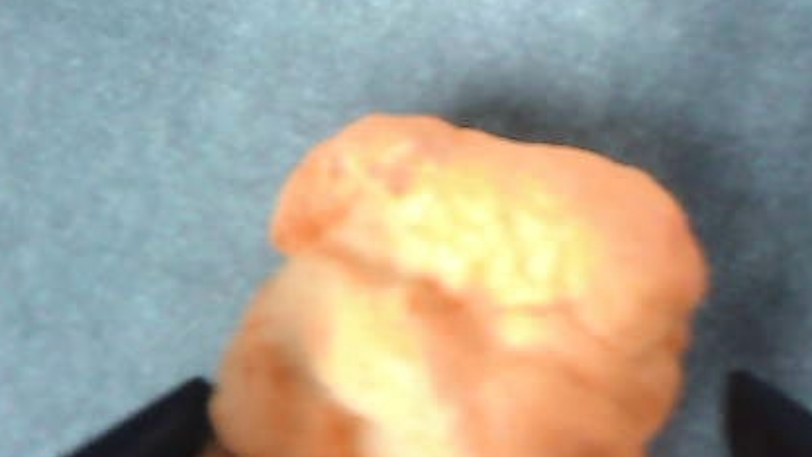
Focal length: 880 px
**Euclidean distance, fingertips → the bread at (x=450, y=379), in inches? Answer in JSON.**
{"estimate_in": 1.1}

